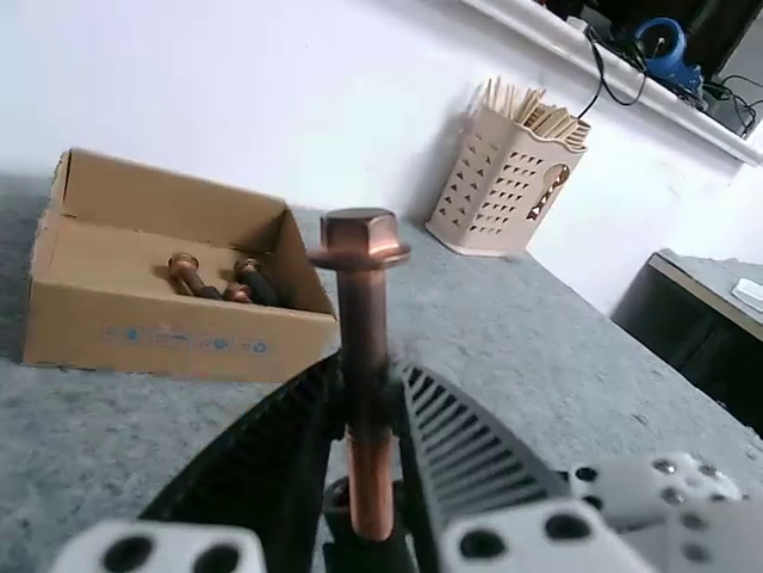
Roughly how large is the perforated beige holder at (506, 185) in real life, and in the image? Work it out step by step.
Actual span ≈ 15.2 cm
Opposite edges: (475, 253), (530, 132)
Span in the image = sqrt((530 - 475)^2 + (253 - 132)^2) = 133 px
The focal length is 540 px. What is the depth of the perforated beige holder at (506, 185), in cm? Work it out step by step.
Distance = focal length * actual span / span in the image = 540 * 15.2 / 133 = 61.7 cm
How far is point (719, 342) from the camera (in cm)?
122.1
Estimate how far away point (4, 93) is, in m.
0.364
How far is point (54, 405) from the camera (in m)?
0.250
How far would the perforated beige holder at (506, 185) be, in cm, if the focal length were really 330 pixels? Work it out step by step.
Distance = focal length * actual span / span in the image = 330 * 15.2 / 133 = 37.7 cm
